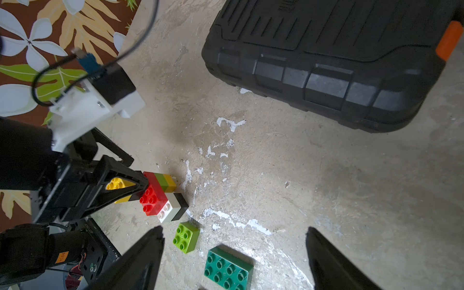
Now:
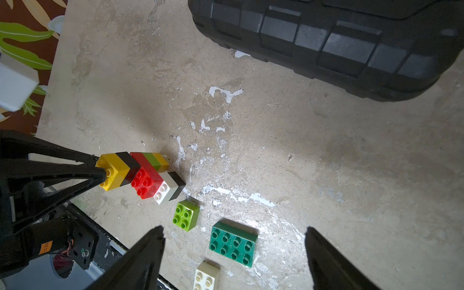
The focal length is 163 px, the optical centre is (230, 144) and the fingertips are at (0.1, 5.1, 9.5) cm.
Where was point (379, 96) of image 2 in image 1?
[366, 127]
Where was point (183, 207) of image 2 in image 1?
[184, 227]
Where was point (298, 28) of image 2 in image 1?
[284, 70]
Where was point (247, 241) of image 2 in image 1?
[241, 270]
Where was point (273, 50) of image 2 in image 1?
[267, 87]
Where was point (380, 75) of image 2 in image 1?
[358, 107]
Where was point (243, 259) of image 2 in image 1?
[236, 288]
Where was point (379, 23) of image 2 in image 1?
[350, 65]
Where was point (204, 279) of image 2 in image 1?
out of view
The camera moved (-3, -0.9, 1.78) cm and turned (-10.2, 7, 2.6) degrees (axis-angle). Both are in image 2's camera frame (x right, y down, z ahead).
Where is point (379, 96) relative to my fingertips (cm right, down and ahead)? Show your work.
Match in image 1: (366, 127)
Lens distortion: small
With the camera's turn undone = (366, 127) rotated by (10.2, -7, -2.6) degrees = (338, 94)
Shift in x = 338 - 379 = -41 px
Pixels from centre = 338 - 230 = 108 px
Depth = (focal length * move right - pixels from centre * move ahead) / shift = (163 * (-3) - 108 * 1.78) / (-41) = (-489 - 192.24) / (-41) = -681.24 / (-41) = 16.6 cm
Right of the camera ~ 15.2 cm
Down from the camera ~ -4.5 cm
Offset = (right, down, depth) - fingertips = (15.2, -4.5, 16.6) - (0.1, 5.1, 9.5) = (15.1, -9.6, 7.1) cm
Between the fingers? no
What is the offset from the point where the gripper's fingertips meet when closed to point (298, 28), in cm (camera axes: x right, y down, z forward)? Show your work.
Match in image 1: (284, 70)
Lens distortion: small
With the camera's turn undone = (284, 70) rotated by (10.2, -7, -2.6) degrees = (263, 33)
Shift in x = 263 - 298 = -35 px
Pixels from centre = 263 - 230 = 33 px
Depth = (focal length * move right - pixels from centre * move ahead) / shift = (163 * (-3) - 33 * 1.78) / (-35) = (-489 - 58.74) / (-35) = -547.74 / (-35) = 15.6 cm
Right of the camera ~ 6.5 cm
Down from the camera ~ -10.3 cm
Offset = (right, down, depth) - fingertips = (6.5, -10.3, 15.6) - (0.1, 5.1, 9.5) = (6.4, -15.4, 6.1) cm
Between the fingers? no
